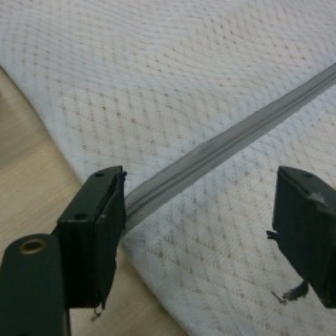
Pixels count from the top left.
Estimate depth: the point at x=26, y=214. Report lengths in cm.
12.4

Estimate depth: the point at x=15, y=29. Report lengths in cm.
18.0

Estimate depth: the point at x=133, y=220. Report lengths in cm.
11.4

